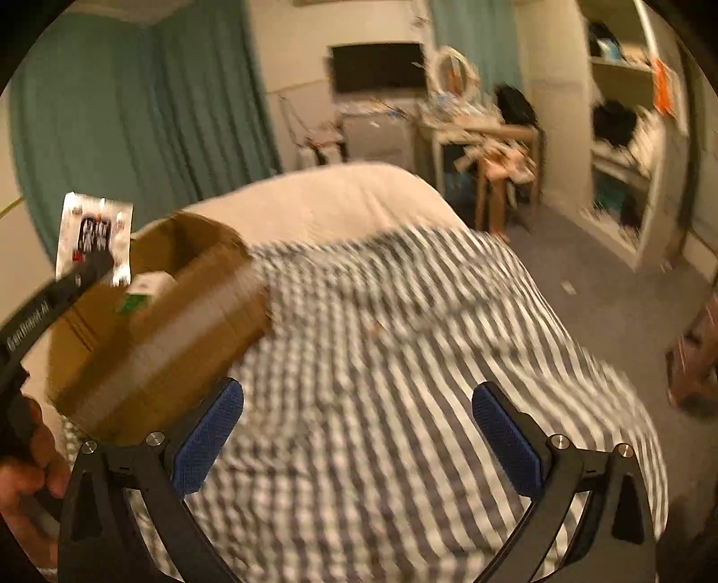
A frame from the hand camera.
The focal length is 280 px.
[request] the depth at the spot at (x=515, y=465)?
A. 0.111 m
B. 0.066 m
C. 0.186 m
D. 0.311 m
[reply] B
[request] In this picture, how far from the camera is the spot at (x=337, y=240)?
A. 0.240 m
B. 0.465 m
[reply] B
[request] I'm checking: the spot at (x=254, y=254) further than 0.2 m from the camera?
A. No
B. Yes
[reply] B
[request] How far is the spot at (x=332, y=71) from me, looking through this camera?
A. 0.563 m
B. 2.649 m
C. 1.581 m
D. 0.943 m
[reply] C
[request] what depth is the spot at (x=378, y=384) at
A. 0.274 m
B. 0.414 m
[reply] A
